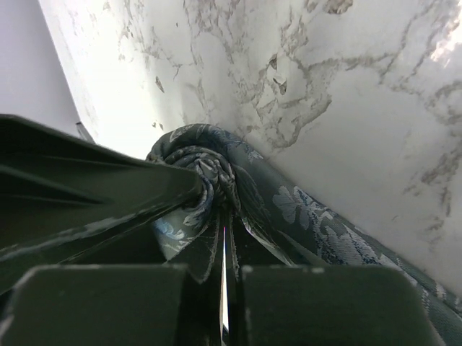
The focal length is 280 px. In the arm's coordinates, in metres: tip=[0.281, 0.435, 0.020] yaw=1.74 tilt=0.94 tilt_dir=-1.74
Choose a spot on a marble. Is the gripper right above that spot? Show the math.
Marble: pixel (342, 89)
Where the gripper would land: (226, 212)
Gap right in the image ≈ 0.047 m
Gap up in the image ≈ 0.075 m
Image right, in the arm's axes = (cos(yaw), sin(yaw)) = (cos(1.74), sin(1.74)) = (-0.168, 0.986)
Image up, in the arm's axes = (-sin(yaw), cos(yaw)) = (-0.986, -0.168)
Move = gap right * image right + gap up * image up = 0.047 * (-0.168, 0.986) + 0.075 * (-0.986, -0.168) = (-0.082, 0.034) m
New position = tip + move = (0.281, 0.435) + (-0.082, 0.034) = (0.199, 0.469) m
Length of the move = sqrt((-0.082)^2 + 0.034^2) = 0.089 m
Lined up (within 0.02 m)? 0.089 >= 0.02, so no
